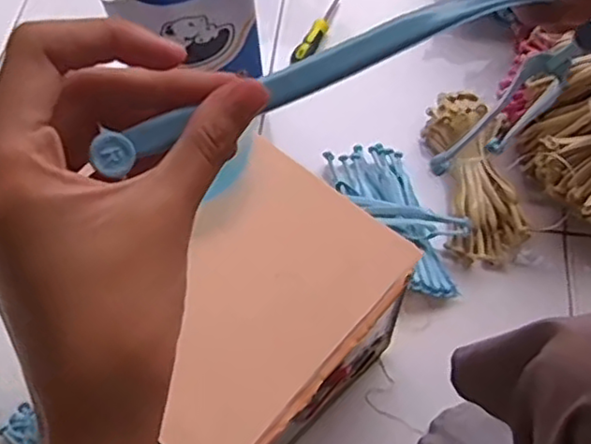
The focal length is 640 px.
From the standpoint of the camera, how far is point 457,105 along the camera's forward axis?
80.7 cm

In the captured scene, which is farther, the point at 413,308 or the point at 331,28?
the point at 331,28

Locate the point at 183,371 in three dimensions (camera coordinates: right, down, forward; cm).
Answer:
(-8.1, 10.8, 46.9)

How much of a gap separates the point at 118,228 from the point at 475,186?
0.641m

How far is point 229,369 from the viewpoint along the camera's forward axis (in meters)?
0.476

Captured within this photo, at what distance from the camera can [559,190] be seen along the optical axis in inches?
28.17

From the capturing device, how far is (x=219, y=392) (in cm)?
46.8

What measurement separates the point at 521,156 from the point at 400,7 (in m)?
0.320

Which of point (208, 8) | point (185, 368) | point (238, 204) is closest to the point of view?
point (185, 368)

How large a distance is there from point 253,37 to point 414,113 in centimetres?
23.4

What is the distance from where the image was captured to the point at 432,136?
0.811m

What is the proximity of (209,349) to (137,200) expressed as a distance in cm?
31.2

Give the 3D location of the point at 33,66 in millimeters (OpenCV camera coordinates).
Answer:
(-71, -42, 174)

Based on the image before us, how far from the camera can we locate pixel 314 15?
3.148ft

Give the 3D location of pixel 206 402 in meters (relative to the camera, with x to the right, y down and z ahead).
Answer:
(-0.064, 0.129, 0.464)

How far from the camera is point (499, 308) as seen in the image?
2.404 ft

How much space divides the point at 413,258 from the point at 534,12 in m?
0.292

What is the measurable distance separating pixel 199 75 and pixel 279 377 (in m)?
0.318

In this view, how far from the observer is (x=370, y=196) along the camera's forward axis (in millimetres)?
788

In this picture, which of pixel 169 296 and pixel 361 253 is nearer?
pixel 169 296

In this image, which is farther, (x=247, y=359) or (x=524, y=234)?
(x=524, y=234)

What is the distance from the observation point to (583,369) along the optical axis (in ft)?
1.085

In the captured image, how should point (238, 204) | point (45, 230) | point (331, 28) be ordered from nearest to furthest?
point (45, 230) → point (238, 204) → point (331, 28)
